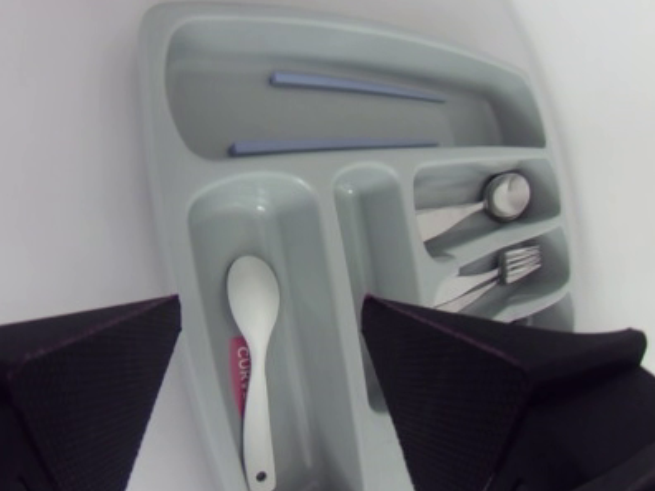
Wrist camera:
How far does pixel (x=179, y=440) lie from the point of view of this shot?
(A) 156 mm
(B) 94 mm
=> (A)
How far apart are pixel (x=148, y=61) and the organizer at pixel (x=162, y=128) in real space, point to point?
(A) 32 mm
(B) 16 mm
=> (A)
Camera-wise, pixel (x=437, y=181) or pixel (x=148, y=61), which is closer?
(A) pixel (x=148, y=61)
(B) pixel (x=437, y=181)
=> (A)
If I'm looking through this camera, how far away is the organizer at pixel (x=162, y=128)?
(A) 134 mm
(B) 72 mm
=> (A)
What's the depth to pixel (x=268, y=131)?
(A) 131 mm
(B) 200 mm
=> (B)
Pixel (x=169, y=233) further away than pixel (x=485, y=171)?
(A) Yes
(B) No
=> (B)
How far does the camera sit from pixel (x=306, y=27)?
(A) 175 mm
(B) 770 mm
(C) 367 mm
=> (A)
What's the length of the vector from pixel (x=306, y=27) to pixel (x=179, y=440)?
(A) 221 mm
(B) 129 mm
=> (A)
